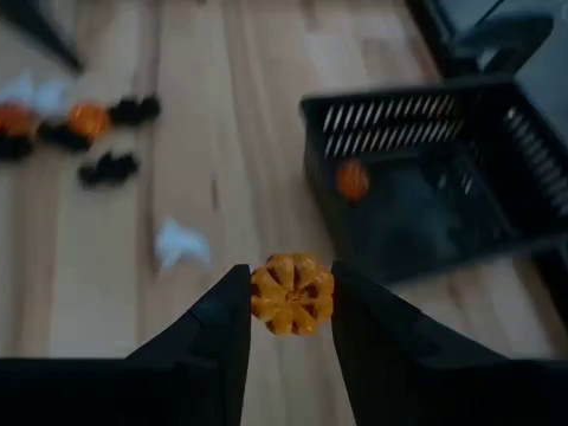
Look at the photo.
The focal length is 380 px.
Q1. Work out how far the small orange pumpkin located at 291,294 is from the spot at 114,129. Give it in centimetres. Number only.
A1. 19.5

Q2. Work out how far the spot at 116,327 is from the spot at 563,186. Give it in centimetres. Number only.
A2. 26.6

Q3. Work out how far the spot at 463,210 is from the spot at 17,79. Give it in centimetres. Number only.
A3. 31.4

Q4. Work out how far the spot at 108,103 is from the spot at 457,326. Give it in centimetres. Number only.
A4. 26.0

Q5. How much depth separates the small orange pumpkin located at 291,294 from the spot at 116,327 in centimetres? Number only.
A5. 8.7

Q6. How much distance separates the camera from the spot at 563,186 in centimetres? Number only.
A6. 24.0

Q7. How far is the spot at 114,129 from me, looking through this camera in centimetres? Number only.
A7. 24.1

Q8. What depth does the camera see the spot at 108,103 at in centimetres? Number only.
A8. 25.0

